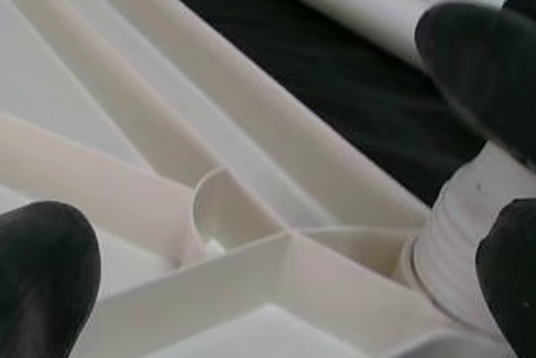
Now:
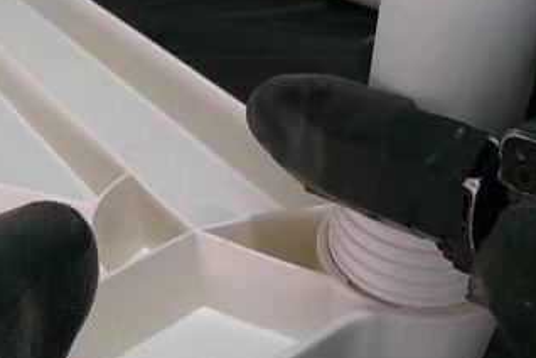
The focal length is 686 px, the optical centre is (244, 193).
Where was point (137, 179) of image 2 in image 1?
[232, 174]
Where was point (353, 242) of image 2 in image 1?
[443, 261]
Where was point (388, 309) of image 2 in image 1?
[466, 332]
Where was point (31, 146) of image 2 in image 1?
[103, 120]
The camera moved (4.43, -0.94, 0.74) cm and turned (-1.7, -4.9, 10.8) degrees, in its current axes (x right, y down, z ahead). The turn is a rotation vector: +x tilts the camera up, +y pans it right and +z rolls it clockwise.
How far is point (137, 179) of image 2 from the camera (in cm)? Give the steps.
In image 1: (232, 174)
Lens distortion: small
Corrected for the turn = (232, 174) rotated by (1.7, 4.9, -10.8) degrees = (285, 151)
Shift in x = 285 - 137 = 148 px
Pixels from centre = 285 - 244 = 41 px
Depth = (focal length * move right - pixels from centre * move ahead) / shift = (686 * 4.43 - 41 * 0.74) / 148 = (3038.98 - 30.34) / 148 = 3008.64 / 148 = 20.3 cm
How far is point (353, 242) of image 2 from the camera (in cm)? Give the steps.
In image 1: (443, 261)
Lens distortion: small
Corrected for the turn = (443, 261) rotated by (1.7, 4.9, -10.8) degrees = (515, 197)
Shift in x = 515 - 353 = 162 px
Pixels from centre = 515 - 244 = 271 px
Depth = (focal length * move right - pixels from centre * move ahead) / shift = (686 * 4.43 - 271 * 0.74) / 162 = (3038.98 - 200.54) / 162 = 2838.44 / 162 = 17.5 cm
